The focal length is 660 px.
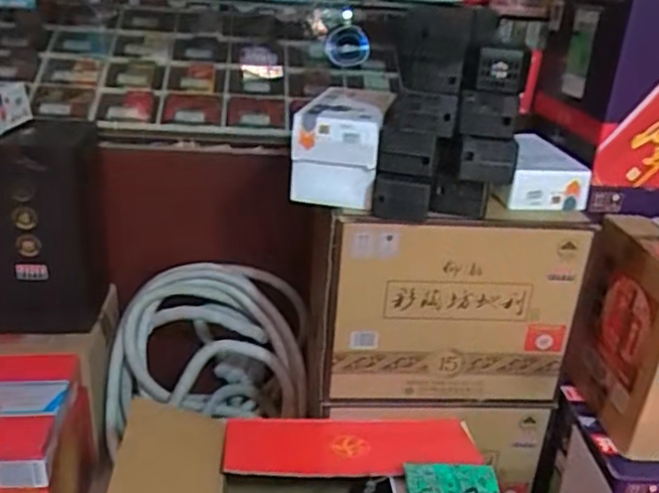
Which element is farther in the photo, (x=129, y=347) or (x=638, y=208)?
(x=129, y=347)

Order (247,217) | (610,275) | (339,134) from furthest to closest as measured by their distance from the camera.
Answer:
(247,217) > (610,275) > (339,134)

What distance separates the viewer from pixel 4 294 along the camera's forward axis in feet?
3.796

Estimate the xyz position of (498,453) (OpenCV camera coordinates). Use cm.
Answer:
(28.3, 34.8, 110.7)

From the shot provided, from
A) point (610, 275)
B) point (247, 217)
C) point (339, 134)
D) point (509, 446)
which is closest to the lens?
point (339, 134)

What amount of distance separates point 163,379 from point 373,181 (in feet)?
2.071

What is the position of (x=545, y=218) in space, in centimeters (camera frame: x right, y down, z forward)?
(30.6, -4.0, 93.7)

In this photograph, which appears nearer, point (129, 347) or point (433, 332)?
point (433, 332)

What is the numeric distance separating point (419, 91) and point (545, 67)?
445 millimetres

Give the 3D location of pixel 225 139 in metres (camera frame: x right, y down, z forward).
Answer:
(-0.200, -0.205, 1.266)

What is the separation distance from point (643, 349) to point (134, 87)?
100.4cm

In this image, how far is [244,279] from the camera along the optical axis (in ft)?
4.415

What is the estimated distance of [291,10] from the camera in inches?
52.17

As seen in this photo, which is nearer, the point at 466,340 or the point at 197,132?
the point at 466,340

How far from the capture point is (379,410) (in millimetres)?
1052

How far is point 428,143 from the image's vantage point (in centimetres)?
87.2

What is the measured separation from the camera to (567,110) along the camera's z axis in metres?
1.068

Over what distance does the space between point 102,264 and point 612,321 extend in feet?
2.752

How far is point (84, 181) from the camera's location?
106.2 cm

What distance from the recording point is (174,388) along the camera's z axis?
128.6 centimetres

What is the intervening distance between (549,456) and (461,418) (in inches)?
6.73

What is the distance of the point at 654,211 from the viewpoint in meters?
1.026

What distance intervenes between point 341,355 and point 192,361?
408mm
